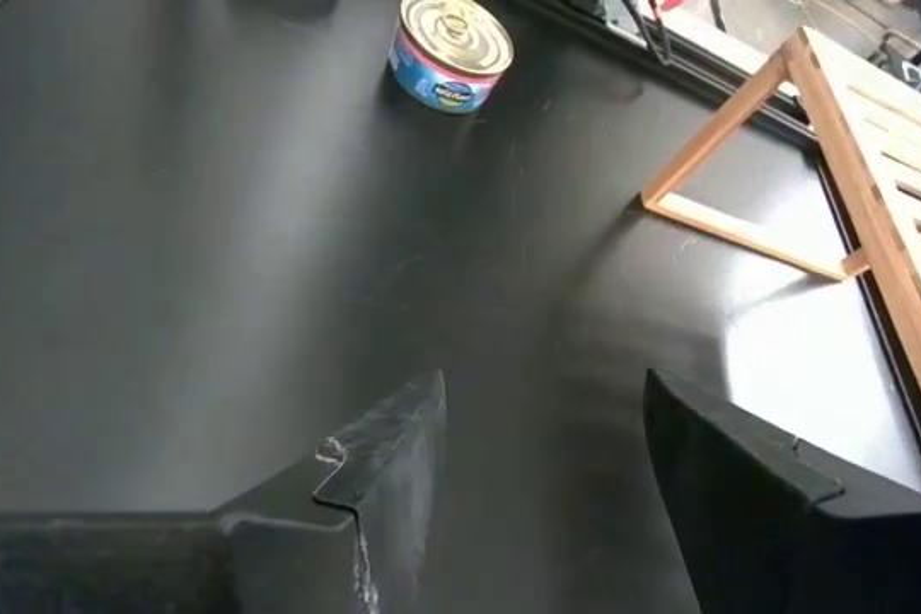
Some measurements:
Describe the move, relative to the hand, that would put the fingertips at the gold lid.
4.2 centimeters to the left, 9.9 centimeters up, 34.4 centimeters forward.

